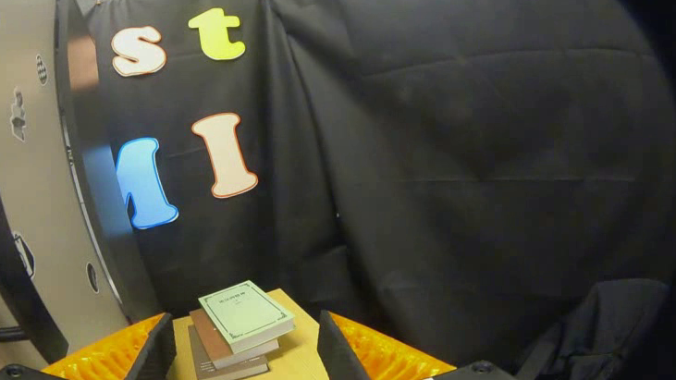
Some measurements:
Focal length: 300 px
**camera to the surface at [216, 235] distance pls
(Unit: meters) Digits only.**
0.894

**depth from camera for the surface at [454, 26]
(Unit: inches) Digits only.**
24.3

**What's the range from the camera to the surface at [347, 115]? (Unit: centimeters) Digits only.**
88.9

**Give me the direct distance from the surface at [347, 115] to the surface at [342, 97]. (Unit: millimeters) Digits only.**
66

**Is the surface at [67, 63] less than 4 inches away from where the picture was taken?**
No

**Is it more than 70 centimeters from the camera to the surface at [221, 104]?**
Yes

